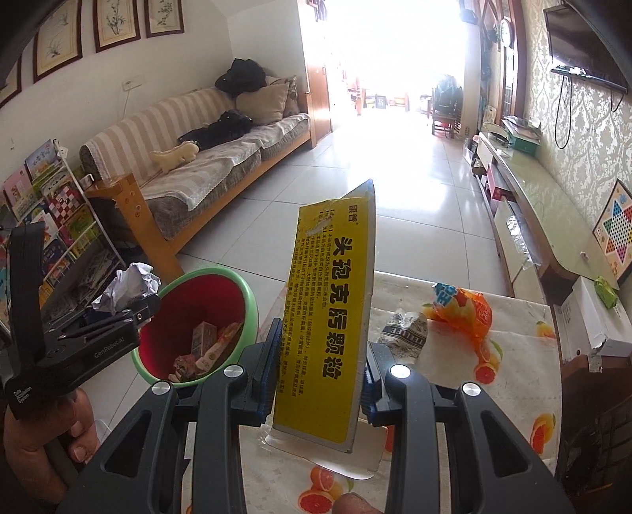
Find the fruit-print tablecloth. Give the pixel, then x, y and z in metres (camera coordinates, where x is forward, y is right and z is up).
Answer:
[513,356], at (0.278, 0.319, -0.144)

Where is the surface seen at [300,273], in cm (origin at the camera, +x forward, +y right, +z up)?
(10.4, -0.7, -0.3)

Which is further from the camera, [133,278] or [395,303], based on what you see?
[395,303]

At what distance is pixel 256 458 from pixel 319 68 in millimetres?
2918

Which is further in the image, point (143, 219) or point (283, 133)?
point (283, 133)

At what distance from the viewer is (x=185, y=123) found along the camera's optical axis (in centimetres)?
135.7

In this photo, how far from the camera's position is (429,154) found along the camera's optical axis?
2.015 metres

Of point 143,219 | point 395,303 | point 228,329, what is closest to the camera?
point 395,303

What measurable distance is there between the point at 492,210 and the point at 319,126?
6.365 feet

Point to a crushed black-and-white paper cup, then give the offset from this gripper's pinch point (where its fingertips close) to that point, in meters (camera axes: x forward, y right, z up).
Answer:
(407, 332), offset (0.169, 0.118, -0.049)

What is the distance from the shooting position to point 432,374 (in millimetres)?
291

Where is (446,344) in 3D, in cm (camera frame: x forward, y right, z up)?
(32.0, 19.7, -11.8)

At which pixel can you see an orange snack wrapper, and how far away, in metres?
(469,312), 0.296 metres

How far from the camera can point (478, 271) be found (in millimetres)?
969

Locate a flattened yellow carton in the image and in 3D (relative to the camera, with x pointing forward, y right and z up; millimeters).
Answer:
[331, 328], at (87, 6, -22)

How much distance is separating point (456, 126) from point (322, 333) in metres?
3.440

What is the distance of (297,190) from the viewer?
1612 mm

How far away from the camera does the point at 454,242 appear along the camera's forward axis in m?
1.122

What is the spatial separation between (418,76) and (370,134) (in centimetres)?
236.2

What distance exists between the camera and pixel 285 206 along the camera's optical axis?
4.829ft

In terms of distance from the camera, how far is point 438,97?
2.173 metres
